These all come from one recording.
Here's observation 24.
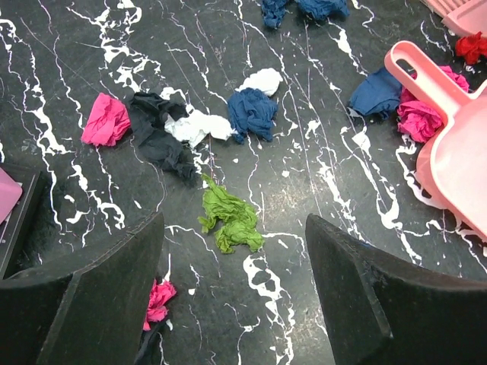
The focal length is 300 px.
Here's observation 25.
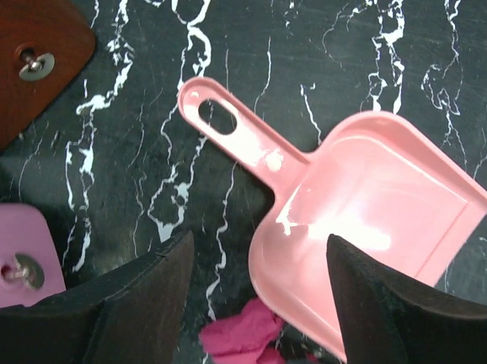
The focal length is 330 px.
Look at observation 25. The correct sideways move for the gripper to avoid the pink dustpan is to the left.
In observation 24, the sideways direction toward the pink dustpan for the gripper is right.
